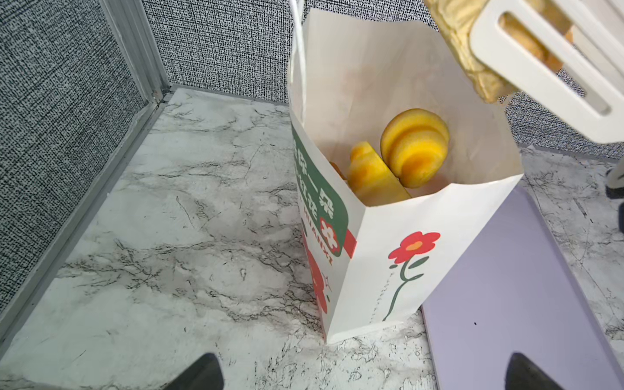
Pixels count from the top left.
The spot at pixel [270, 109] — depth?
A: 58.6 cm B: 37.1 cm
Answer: A
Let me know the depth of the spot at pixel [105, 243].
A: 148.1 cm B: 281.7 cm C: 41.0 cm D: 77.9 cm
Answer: C
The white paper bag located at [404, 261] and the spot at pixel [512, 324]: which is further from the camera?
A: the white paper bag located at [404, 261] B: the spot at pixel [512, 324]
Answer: B
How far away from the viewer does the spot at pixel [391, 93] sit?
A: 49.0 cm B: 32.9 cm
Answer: B
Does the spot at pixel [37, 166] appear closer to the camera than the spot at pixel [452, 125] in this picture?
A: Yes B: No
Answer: B
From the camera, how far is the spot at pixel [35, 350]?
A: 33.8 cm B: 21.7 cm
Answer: A
